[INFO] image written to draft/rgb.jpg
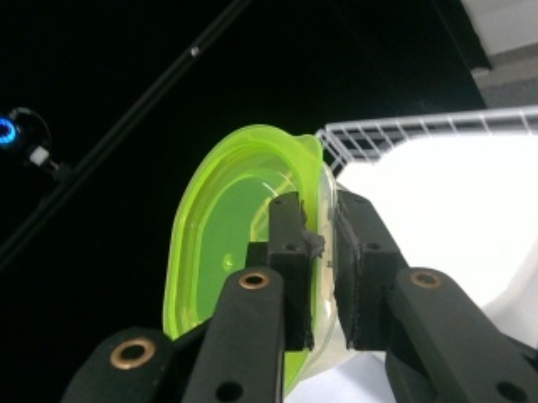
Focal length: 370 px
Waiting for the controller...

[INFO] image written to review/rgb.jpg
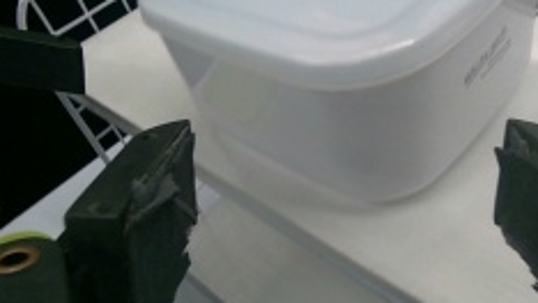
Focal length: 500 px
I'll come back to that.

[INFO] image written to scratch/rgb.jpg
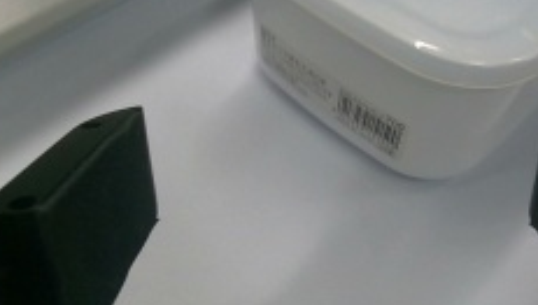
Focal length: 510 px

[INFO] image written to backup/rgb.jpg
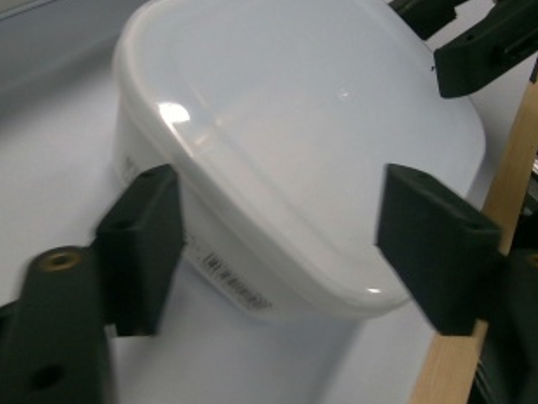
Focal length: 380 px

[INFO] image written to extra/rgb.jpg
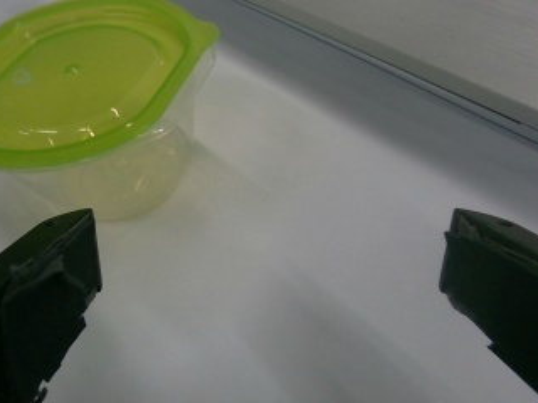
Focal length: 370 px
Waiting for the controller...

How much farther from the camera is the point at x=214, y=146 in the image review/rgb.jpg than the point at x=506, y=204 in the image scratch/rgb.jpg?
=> 0.1 feet
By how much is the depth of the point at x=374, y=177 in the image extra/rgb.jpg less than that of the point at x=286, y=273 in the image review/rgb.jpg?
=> 0.7 feet
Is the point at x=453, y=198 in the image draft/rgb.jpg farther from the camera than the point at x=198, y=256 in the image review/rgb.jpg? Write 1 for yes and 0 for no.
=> 0
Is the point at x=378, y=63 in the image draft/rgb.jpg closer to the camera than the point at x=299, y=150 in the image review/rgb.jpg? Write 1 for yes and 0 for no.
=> 0
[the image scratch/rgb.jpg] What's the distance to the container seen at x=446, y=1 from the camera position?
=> 0.5 feet
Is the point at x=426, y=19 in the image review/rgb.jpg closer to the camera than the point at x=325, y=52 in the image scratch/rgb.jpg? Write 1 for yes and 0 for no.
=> 1
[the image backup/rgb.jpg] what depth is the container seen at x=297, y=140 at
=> 0.4 feet
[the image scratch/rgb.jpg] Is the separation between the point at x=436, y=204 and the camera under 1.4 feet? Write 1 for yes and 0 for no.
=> 1
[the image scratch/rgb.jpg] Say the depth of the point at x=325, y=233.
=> 0.6 feet
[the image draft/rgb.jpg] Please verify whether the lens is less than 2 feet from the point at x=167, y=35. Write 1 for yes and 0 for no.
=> 0
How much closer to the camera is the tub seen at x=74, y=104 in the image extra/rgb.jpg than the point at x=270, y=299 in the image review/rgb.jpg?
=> 0.8 feet
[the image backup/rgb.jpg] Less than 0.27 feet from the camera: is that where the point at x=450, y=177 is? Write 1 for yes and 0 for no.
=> 0
